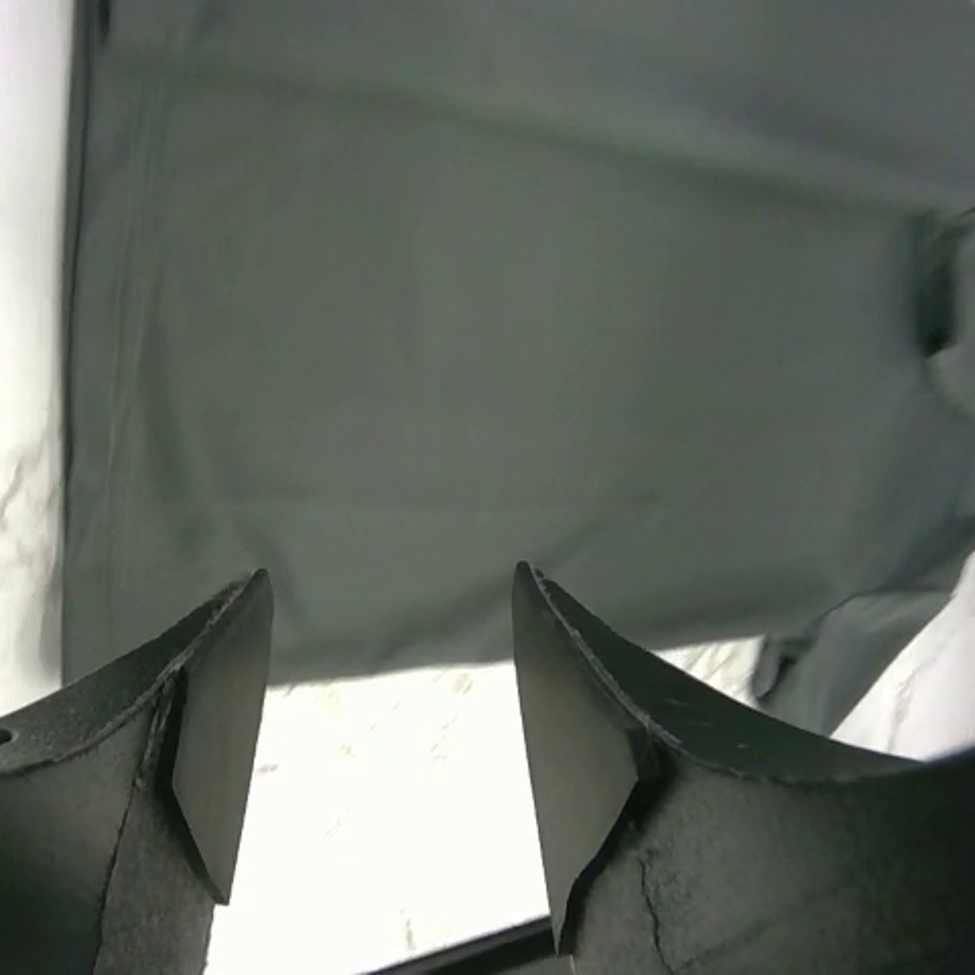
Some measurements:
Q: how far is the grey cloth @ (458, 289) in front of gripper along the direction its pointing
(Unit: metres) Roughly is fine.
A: 0.16m
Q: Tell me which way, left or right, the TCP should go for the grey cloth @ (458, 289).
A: Right
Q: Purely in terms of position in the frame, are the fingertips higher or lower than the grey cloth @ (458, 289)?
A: Lower
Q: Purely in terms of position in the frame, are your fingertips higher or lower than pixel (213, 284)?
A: Lower
